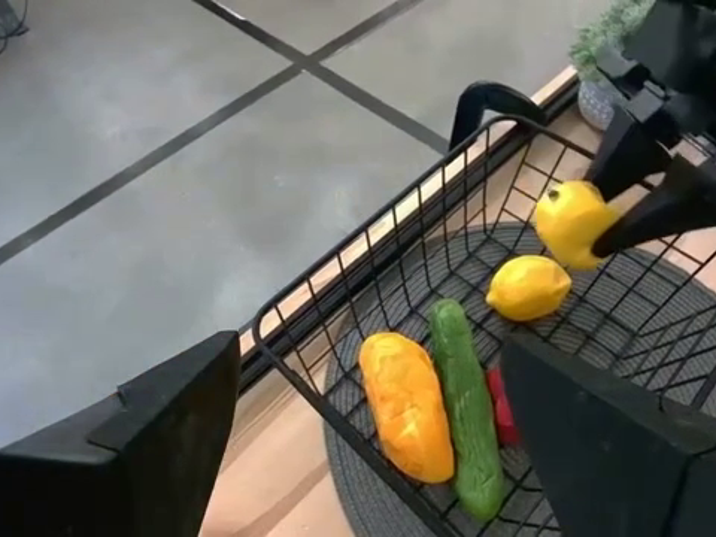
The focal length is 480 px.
1. If the gripper pushed the cucumber sideways away from itself, which way would the cucumber slide, right or left, from the camera's view?
right
2. The cucumber sits toward which compass direction, west or east, if this photo was taken with the camera level and looking south?
west
